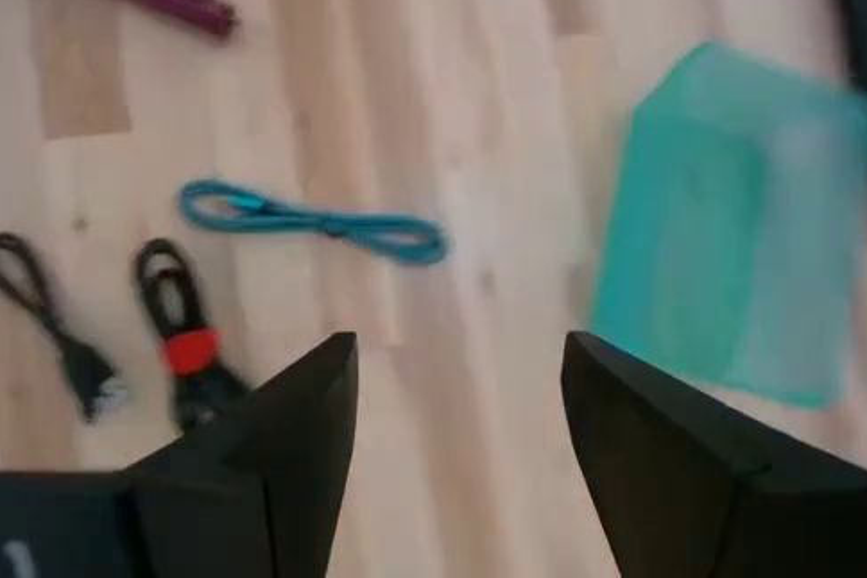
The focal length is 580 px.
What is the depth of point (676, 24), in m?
0.39
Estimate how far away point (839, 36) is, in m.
0.42
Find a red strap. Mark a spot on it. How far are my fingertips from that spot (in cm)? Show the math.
Where the fingertips would meet: at (463, 358), depth ≈ 10.9 cm
Red strap: at (190, 348), depth ≈ 29.2 cm
Forward = object depth - fingertip depth = 29.2 - 10.9 = 18.3 cm
Right of the fingertips ≈ -12.0 cm
Down from the fingertips ≈ 2.6 cm
Distance = sqrt(forward^2 + right^2 + down^2) = sqrt(18.3^2 + (-12.0)^2 + 2.6^2) = 22.0 cm
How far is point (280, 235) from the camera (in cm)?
33.3
